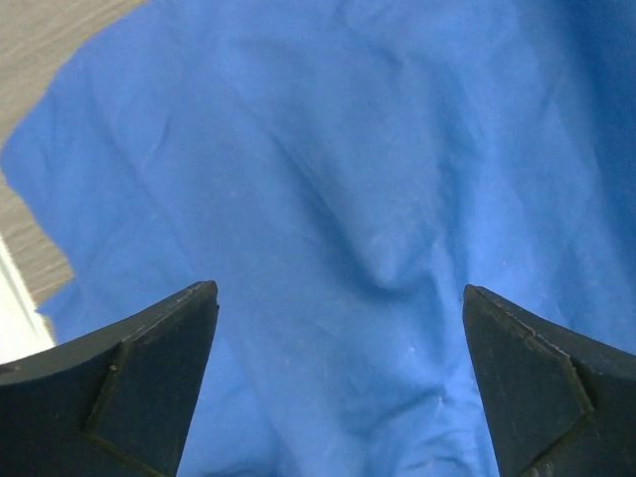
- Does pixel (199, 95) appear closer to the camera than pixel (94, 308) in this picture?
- yes
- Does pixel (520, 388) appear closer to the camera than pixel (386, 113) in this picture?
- yes
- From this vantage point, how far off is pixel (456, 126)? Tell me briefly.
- Depth: 24.2 centimeters.
